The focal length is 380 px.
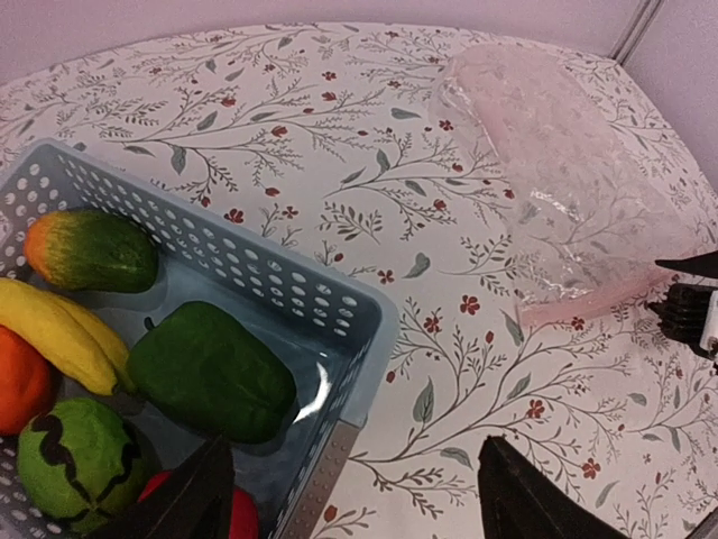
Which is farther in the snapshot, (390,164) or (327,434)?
(390,164)

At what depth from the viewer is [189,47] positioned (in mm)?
405

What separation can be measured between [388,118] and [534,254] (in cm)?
19.6

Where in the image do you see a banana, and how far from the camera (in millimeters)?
[51,331], 171 millimeters

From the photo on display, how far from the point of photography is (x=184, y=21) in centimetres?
41.1

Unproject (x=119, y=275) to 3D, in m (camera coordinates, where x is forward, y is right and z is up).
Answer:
(0.216, -0.153, -0.007)

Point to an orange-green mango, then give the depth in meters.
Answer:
(90, 249), 0.210 meters

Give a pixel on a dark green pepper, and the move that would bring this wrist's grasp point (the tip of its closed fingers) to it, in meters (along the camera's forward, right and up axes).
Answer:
(208, 368), offset (0.086, -0.075, -0.001)

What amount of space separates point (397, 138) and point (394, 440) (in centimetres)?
26.9

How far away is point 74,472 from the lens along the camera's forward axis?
130mm

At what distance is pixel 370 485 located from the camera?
216 mm

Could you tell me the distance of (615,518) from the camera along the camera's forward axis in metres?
0.210

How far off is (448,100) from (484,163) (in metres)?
0.098

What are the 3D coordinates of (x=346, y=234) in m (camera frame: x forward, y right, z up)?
(0.300, -0.007, 0.024)

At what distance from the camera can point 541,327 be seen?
28.2cm

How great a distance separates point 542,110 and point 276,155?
0.338 meters

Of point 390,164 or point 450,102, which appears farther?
point 450,102

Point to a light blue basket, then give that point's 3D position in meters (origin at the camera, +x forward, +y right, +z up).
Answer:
(337, 303), at (0.206, -0.010, -0.021)

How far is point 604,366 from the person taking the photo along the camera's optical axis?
0.889ft

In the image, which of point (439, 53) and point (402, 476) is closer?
point (402, 476)

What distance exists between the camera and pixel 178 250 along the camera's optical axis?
24.8 centimetres
